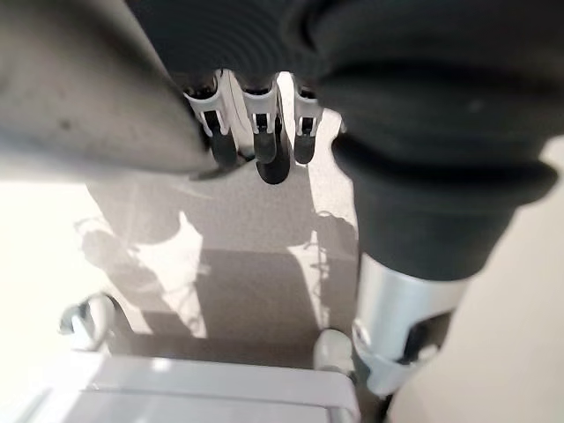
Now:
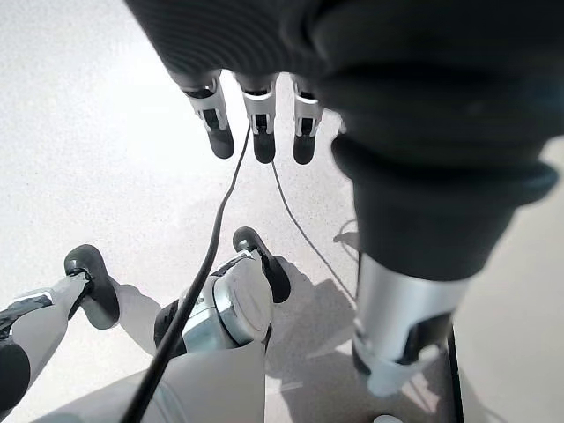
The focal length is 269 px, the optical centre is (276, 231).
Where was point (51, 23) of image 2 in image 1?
out of view
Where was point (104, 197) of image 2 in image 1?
out of view
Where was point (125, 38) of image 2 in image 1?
out of view
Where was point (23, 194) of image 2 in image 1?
out of view
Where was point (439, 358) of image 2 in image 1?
hidden
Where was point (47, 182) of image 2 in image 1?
out of view
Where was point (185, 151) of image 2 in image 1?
out of view
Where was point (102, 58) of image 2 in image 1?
out of view
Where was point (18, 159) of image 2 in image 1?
out of view
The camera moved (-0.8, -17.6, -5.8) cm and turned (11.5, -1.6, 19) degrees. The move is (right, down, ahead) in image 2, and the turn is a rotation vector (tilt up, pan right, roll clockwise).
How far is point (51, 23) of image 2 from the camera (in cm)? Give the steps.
In image 1: out of view, so can't triangulate
Estimated depth: about 61.3 cm
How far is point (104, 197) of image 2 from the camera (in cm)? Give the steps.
In image 1: out of view, so can't triangulate
Estimated depth: about 63.3 cm
